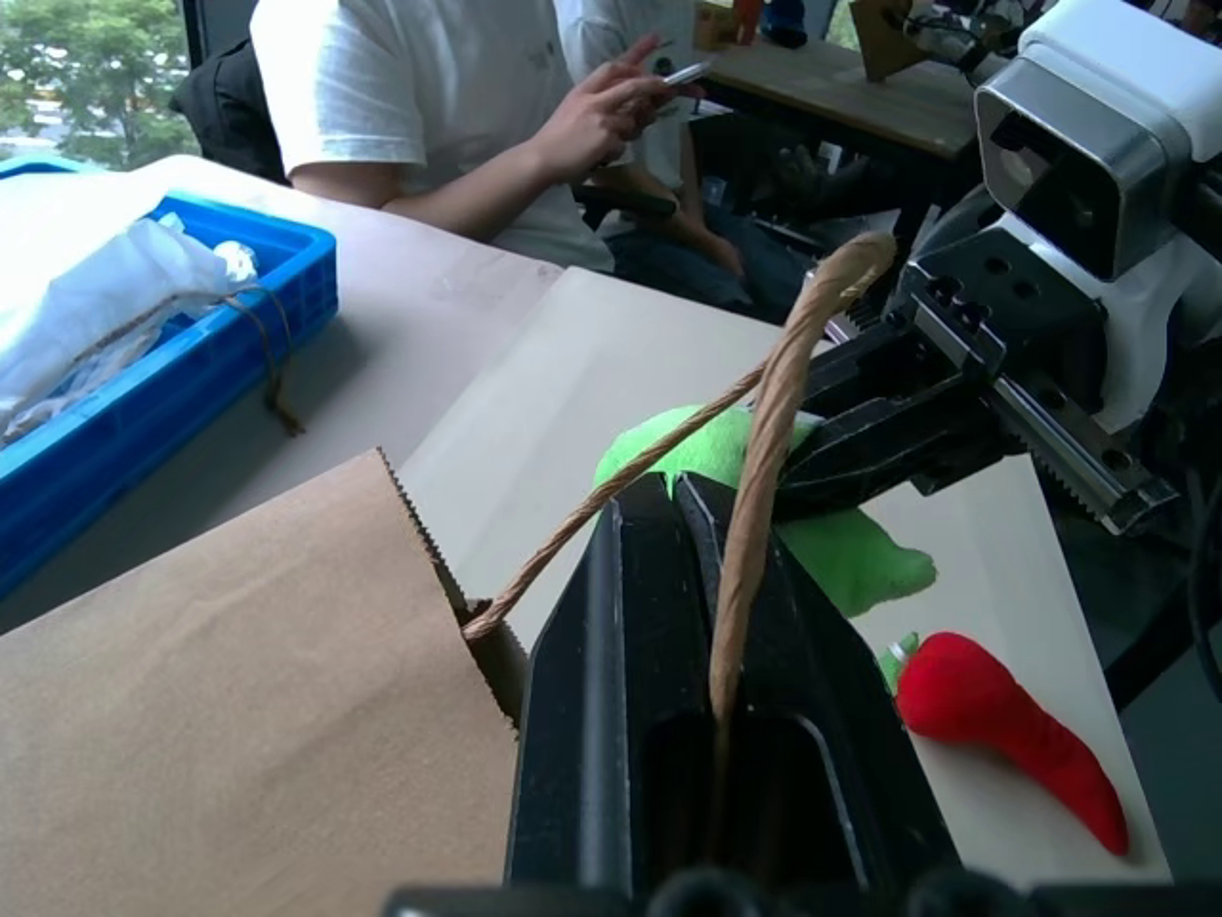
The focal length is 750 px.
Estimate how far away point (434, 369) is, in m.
0.491
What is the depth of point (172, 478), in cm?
37.3
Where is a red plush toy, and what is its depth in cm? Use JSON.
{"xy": [957, 696], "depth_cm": 30.9}
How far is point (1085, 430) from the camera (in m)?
0.156
